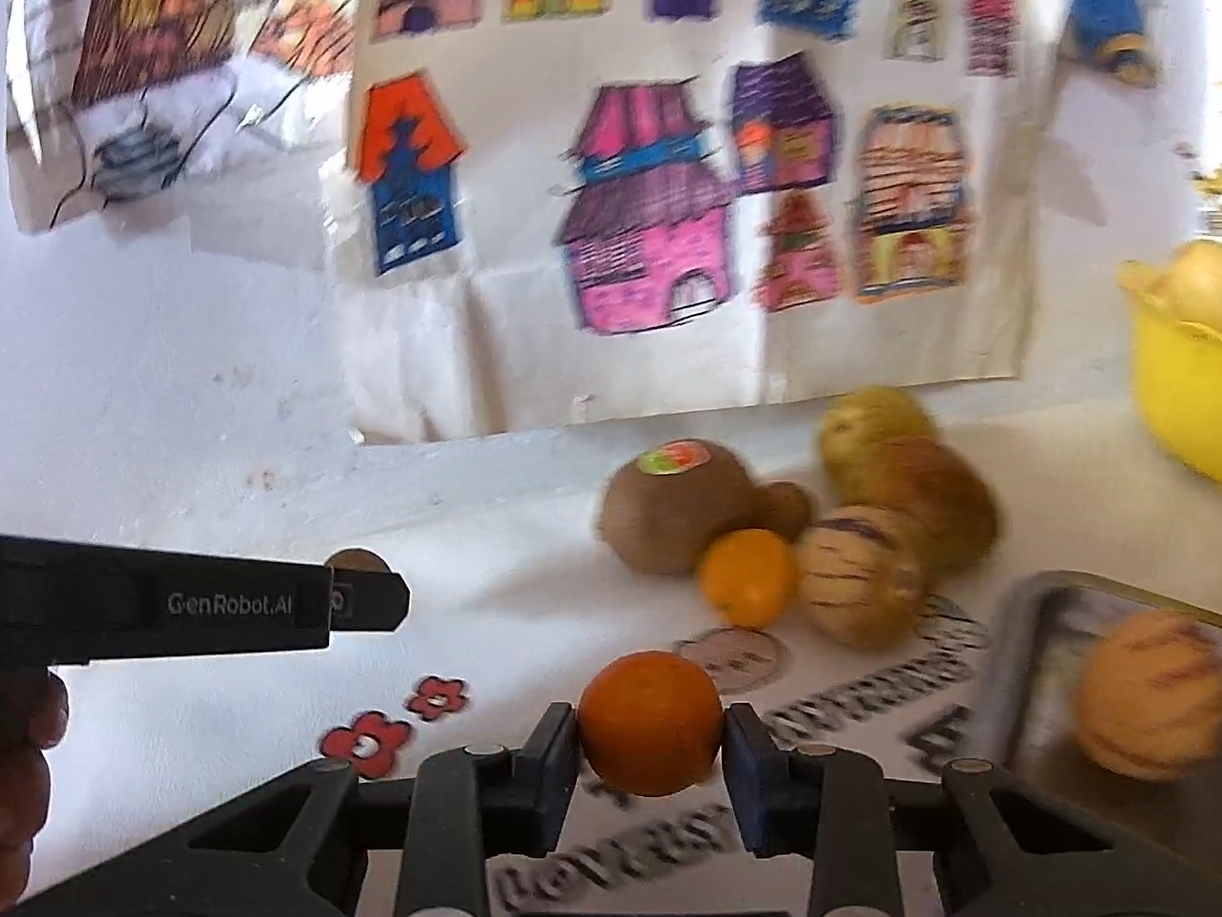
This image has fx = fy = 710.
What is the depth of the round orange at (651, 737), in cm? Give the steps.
Real size ≈ 2.9 cm
Endpoints: (643, 651), (657, 795)
Size in pixels = √((657 - 643)² + (795 - 651)²) = 145 px
Distance = focal length · real size / size in pixels = 710 · 2.9 / 145 = 14.2 cm
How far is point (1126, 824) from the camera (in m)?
0.16
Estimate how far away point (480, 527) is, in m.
0.31
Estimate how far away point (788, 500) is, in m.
0.29
